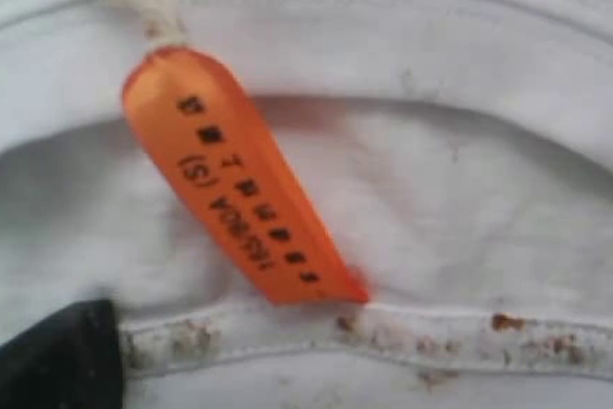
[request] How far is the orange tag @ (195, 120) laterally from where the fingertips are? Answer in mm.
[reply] Left: 29mm
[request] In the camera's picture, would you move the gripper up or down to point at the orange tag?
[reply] Up
